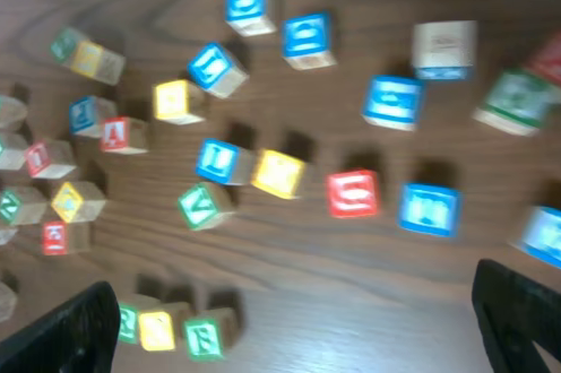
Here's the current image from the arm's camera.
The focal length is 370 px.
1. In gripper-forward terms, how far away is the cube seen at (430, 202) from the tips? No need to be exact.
5 inches
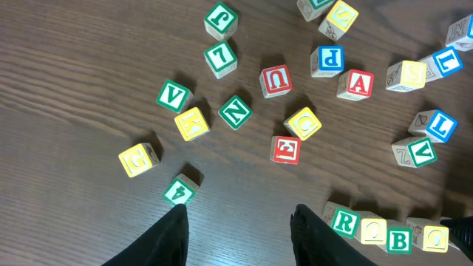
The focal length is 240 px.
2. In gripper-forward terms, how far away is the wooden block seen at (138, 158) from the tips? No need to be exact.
6 inches
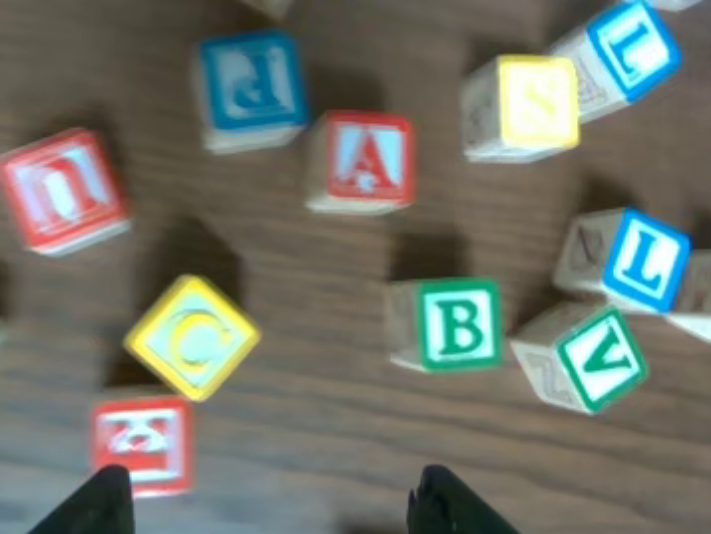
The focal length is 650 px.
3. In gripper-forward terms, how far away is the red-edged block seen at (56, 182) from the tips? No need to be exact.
5 inches
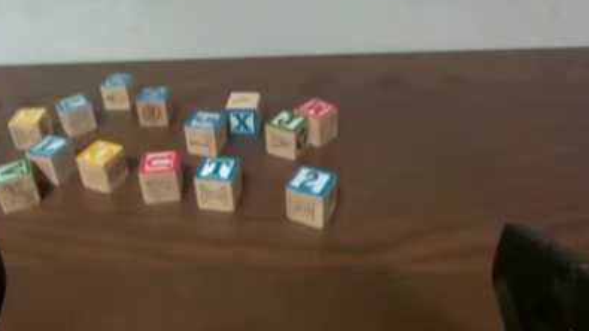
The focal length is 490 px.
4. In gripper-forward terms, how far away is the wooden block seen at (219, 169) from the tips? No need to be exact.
10 inches
